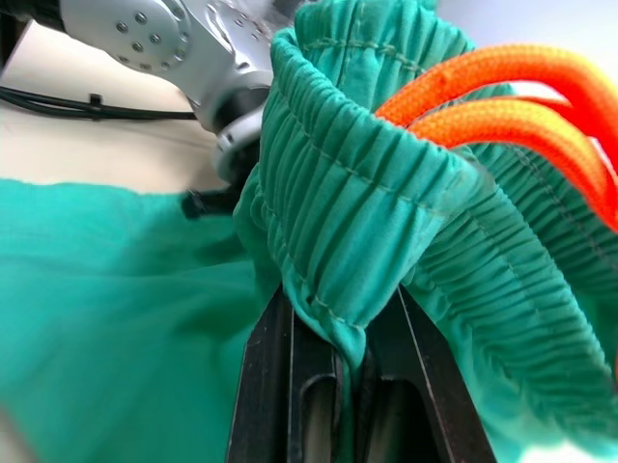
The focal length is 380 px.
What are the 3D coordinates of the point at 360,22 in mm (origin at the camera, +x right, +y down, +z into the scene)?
(10, -40, 72)

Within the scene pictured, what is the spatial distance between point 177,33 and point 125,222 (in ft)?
0.370

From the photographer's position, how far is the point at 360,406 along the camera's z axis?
0.202 feet

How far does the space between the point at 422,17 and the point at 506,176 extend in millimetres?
47

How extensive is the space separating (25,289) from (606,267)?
21.9 cm

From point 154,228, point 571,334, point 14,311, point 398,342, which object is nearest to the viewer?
point 398,342

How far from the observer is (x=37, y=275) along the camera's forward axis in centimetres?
17.9

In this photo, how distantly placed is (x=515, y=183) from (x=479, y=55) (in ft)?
0.157

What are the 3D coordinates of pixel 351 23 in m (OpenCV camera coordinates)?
(0.008, -0.039, 0.072)

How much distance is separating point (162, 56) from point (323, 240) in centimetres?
20.1

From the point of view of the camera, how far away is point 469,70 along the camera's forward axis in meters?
0.061

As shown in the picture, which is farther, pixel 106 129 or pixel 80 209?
pixel 106 129

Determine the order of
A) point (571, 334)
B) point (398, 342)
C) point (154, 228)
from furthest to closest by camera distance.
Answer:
1. point (154, 228)
2. point (571, 334)
3. point (398, 342)

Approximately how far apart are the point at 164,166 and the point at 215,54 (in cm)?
11.3

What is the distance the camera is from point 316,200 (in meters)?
0.062

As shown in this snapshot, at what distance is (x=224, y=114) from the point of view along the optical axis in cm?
23.6

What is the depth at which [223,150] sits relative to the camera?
0.757 ft

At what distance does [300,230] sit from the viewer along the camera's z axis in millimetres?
65

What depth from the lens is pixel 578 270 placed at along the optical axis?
9.7cm

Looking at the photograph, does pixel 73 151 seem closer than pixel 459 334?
No

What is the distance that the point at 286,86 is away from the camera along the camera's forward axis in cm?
7.1

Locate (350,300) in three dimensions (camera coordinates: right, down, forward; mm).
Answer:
(7, 11, 60)

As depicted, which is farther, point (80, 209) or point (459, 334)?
point (80, 209)
